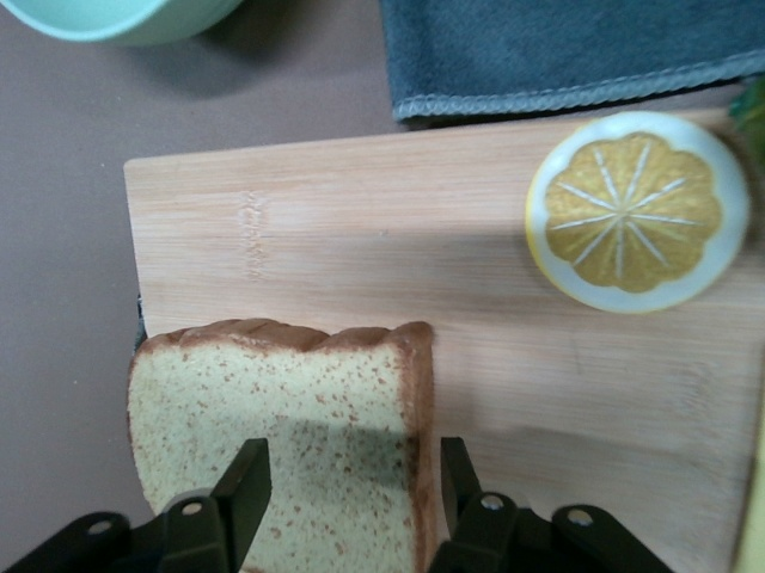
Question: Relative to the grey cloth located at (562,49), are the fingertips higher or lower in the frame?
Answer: lower

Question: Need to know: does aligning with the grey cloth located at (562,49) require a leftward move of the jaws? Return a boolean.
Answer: false

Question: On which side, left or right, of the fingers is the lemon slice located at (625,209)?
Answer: right

